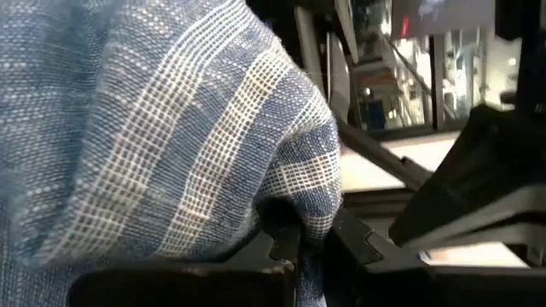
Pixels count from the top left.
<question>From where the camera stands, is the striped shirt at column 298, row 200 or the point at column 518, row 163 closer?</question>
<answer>striped shirt at column 298, row 200</answer>
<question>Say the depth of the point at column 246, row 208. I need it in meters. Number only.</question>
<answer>0.080</answer>
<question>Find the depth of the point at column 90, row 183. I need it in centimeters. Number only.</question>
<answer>6.5</answer>
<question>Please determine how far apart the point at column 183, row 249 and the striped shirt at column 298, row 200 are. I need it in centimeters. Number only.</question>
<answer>3.5</answer>
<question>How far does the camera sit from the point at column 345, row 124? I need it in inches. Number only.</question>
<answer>12.9</answer>
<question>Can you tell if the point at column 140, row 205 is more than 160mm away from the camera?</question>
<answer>No</answer>
